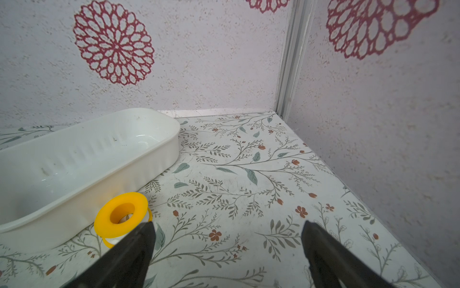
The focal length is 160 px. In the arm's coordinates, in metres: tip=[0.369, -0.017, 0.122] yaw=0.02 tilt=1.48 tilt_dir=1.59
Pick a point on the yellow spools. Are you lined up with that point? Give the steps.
Yellow spools: pixel (121, 214)
Where the gripper would land if lowered vertically: below the picture
Offset right in the picture ≈ -0.142 m
Offset up in the picture ≈ 0.079 m
Picture right, in the arm's axes = (cos(yaw), sin(yaw)) = (cos(0.02), sin(0.02)) = (1.000, 0.020)
Picture up, in the arm's axes = (-sin(yaw), cos(yaw)) = (-0.020, 1.000)
Move = offset right × picture right + offset up × picture up = -0.142 × (1.000, 0.020) + 0.079 × (-0.020, 1.000) = (-0.144, 0.076) m
New position = tip + move = (0.369, -0.017) + (-0.144, 0.076) = (0.225, 0.059) m
Length of the move = √((-0.144)² + 0.076²) = 0.163 m
Lined up (within 0.02 m)? 0.163 ≥ 0.02, so no
